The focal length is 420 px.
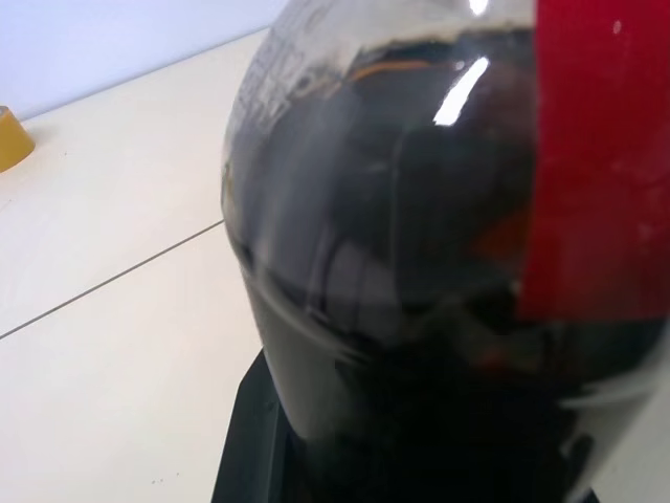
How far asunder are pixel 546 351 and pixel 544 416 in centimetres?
1.5

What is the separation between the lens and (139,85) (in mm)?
486

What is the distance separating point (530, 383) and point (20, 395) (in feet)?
0.697

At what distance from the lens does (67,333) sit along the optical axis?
20.9 cm

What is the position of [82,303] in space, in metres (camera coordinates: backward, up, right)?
(-0.224, -0.027, -0.138)

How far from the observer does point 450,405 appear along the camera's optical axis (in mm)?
75

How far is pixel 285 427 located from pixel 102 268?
223 mm

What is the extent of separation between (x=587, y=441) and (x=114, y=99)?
53.0 centimetres

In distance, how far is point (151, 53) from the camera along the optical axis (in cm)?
51.6

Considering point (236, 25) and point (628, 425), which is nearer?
point (628, 425)

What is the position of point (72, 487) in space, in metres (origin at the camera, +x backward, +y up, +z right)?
(-0.150, -0.086, -0.096)

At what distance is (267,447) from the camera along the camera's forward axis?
5.8 cm

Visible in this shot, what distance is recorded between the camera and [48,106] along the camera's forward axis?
1.596 feet

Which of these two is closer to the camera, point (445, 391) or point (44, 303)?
point (445, 391)

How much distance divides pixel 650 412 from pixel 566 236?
0.075 meters

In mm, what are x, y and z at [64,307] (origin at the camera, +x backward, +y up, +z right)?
(-224, -29, -147)

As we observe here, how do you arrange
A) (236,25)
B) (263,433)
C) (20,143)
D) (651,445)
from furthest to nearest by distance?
(236,25), (20,143), (651,445), (263,433)

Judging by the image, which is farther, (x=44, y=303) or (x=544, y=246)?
(x=44, y=303)

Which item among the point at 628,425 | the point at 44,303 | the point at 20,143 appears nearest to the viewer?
the point at 628,425

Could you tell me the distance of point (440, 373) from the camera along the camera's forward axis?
0.259 feet

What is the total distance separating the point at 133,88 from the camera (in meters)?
0.480

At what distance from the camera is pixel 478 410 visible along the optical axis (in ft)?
0.258
